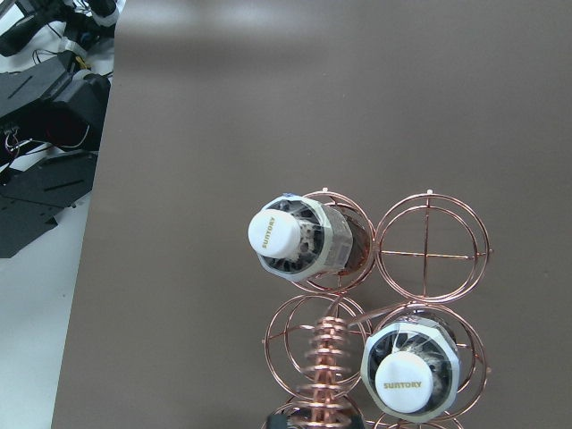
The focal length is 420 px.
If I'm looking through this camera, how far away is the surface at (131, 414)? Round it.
19 inches
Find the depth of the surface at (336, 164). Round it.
19 inches
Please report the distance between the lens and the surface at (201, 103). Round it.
20 inches
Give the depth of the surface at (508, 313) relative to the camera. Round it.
17 inches
